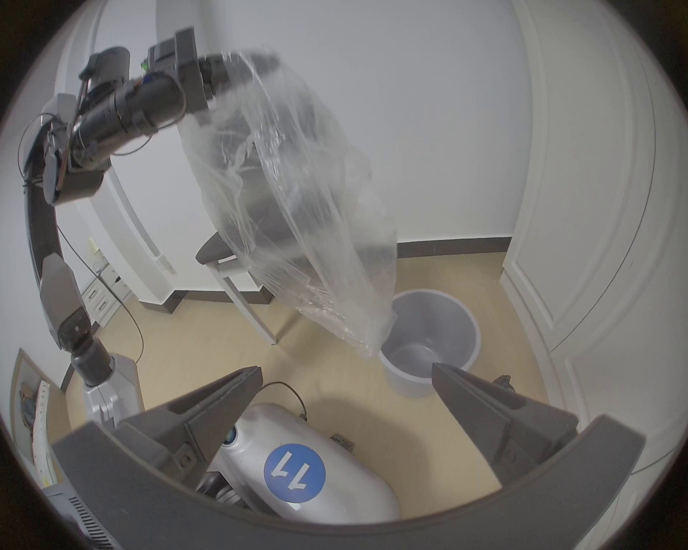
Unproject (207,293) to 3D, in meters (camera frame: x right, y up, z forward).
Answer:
(-0.774, -0.093, 0.907)

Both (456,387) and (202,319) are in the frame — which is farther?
(202,319)

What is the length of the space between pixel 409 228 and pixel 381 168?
11.66 inches

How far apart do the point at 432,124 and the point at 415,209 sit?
13.68 inches

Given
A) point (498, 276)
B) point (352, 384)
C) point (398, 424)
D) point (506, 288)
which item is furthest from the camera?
point (498, 276)

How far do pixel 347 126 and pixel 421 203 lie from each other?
42.6 centimetres

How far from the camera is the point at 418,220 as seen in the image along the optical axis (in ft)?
2.536

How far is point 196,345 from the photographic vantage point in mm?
737

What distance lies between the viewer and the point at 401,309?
0.463m

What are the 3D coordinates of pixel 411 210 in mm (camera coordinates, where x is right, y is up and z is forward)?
(296, 287, 747)

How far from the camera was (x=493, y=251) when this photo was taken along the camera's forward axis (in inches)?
31.25

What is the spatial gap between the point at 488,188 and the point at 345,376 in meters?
0.915

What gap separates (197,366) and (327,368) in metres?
0.612

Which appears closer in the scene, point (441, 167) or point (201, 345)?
point (441, 167)

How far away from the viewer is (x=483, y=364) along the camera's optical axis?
456mm

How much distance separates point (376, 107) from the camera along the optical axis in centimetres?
50.0

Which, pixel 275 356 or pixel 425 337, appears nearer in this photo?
pixel 425 337

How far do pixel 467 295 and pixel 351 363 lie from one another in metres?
0.528

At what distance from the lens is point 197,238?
0.646 metres

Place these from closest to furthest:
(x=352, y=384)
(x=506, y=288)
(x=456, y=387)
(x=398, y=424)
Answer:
1. (x=456, y=387)
2. (x=398, y=424)
3. (x=352, y=384)
4. (x=506, y=288)

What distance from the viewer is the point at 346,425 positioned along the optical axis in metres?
0.426

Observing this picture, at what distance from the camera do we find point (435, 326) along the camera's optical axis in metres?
0.474

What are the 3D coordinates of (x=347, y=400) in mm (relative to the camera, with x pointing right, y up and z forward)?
(12, -363, 482)
